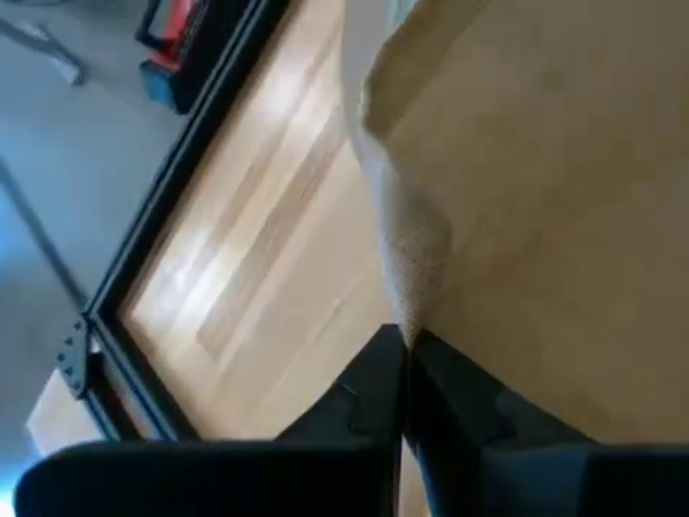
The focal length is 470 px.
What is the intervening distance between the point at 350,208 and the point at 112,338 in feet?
0.877

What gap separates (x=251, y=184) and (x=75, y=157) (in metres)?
2.029

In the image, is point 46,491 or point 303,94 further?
point 303,94

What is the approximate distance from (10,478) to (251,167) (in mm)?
2395

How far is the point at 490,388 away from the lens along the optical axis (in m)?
0.072

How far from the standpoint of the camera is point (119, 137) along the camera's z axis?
189.1 centimetres

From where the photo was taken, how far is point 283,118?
38.5 centimetres

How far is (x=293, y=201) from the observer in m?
0.369

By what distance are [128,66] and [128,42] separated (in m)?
0.117

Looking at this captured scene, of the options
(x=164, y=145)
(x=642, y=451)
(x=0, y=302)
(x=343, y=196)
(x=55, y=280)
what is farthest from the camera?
(x=0, y=302)

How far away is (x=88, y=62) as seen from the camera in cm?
209.6

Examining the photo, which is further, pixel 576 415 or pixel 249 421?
pixel 249 421

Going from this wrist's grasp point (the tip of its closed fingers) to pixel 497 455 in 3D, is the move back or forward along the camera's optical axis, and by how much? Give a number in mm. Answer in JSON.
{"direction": "back", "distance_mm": 56}

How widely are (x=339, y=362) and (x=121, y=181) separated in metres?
1.792

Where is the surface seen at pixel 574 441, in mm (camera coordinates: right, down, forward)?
(29, 23, 56)

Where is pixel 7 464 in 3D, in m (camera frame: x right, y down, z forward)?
(-1.487, 0.912, 2.084)

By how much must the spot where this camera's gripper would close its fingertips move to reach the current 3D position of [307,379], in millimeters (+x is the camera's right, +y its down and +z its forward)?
(-41, 69, 232)

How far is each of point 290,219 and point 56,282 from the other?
204.9 centimetres

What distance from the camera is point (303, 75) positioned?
37.9 cm

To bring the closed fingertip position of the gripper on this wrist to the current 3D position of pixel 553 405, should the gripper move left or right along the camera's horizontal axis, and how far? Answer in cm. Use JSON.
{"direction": "right", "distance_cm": 9.7}

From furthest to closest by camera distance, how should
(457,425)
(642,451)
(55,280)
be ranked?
(55,280)
(457,425)
(642,451)

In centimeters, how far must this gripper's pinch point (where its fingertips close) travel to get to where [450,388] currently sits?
3.7

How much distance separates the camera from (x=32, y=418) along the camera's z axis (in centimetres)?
52.6

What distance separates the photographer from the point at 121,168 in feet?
6.101

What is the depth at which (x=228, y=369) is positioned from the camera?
0.383m

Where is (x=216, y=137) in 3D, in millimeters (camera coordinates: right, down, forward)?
(-116, -110, 426)

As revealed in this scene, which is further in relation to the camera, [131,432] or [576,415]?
[131,432]
